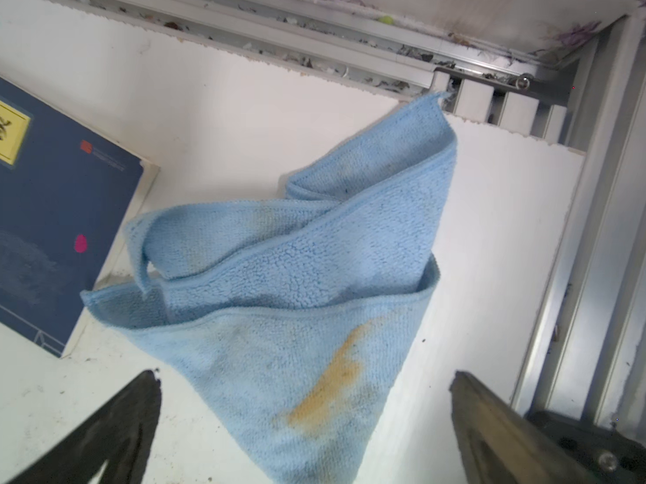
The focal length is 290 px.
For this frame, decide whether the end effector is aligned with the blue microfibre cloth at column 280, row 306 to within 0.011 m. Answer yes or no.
no
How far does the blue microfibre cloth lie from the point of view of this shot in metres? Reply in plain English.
I'd estimate 0.157 m.
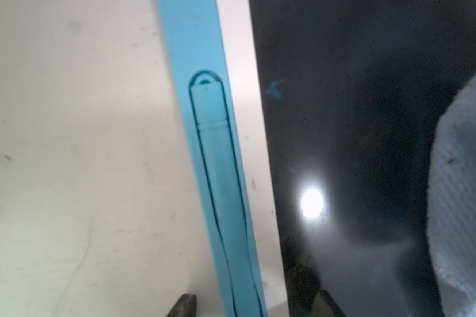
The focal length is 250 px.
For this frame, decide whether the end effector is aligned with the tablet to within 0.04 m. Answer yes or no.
no
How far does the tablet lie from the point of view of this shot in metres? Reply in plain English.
I'd estimate 0.068 m.
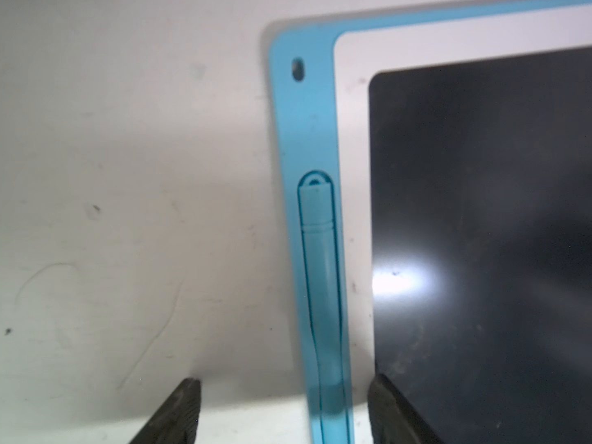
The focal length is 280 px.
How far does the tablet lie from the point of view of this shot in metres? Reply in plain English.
I'd estimate 0.070 m.
